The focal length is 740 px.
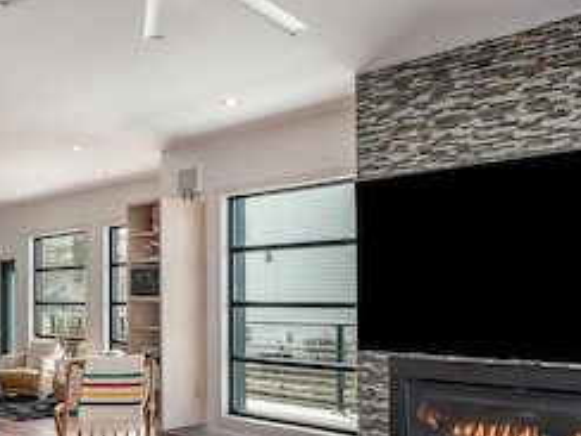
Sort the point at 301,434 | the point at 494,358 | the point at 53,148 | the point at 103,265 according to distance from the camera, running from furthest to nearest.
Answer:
the point at 103,265, the point at 53,148, the point at 301,434, the point at 494,358

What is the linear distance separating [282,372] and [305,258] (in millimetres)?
1055

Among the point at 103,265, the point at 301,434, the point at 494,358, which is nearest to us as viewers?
the point at 494,358

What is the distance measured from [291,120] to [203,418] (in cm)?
290

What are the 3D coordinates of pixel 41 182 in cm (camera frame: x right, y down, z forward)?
(-306, -40, 938)

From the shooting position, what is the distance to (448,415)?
4.31 metres

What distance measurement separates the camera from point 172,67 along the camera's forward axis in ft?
15.7

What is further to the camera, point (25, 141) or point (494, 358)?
point (25, 141)

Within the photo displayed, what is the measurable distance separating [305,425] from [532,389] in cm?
266

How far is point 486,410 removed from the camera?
4148mm

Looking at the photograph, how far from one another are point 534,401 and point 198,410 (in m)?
3.79

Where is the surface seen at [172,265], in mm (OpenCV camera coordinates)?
(-1069, 456, 6792)

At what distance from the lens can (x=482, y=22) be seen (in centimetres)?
397

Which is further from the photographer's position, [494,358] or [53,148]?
[53,148]

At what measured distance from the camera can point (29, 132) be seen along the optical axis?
259 inches

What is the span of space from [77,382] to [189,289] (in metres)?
1.72

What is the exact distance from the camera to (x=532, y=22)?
3965 millimetres

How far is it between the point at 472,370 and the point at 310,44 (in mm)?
2100

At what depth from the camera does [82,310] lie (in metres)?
10.4

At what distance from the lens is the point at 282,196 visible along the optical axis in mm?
6616

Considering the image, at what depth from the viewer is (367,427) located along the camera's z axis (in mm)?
4668

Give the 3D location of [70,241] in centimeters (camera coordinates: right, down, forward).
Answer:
(-313, 38, 1072)

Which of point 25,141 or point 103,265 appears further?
point 103,265
